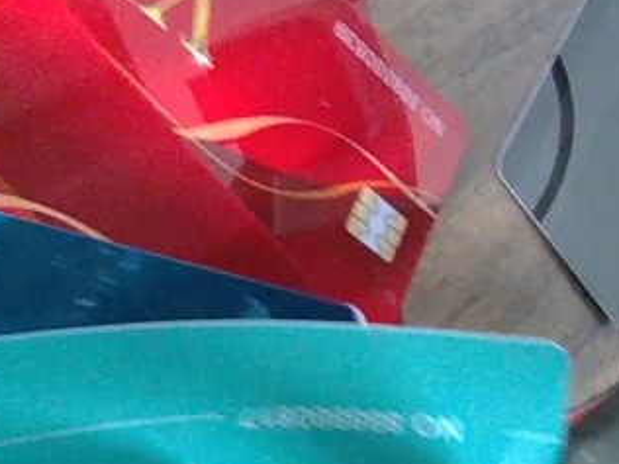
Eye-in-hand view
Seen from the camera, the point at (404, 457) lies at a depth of 4 inches.
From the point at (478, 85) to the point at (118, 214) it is 3 inches.
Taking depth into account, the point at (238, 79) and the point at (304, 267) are 1 inch apart.
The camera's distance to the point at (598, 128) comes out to 7 inches.
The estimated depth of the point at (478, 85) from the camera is 6 inches.
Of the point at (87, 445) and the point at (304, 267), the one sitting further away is the point at (304, 267).
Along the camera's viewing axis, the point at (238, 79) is 4 inches out.
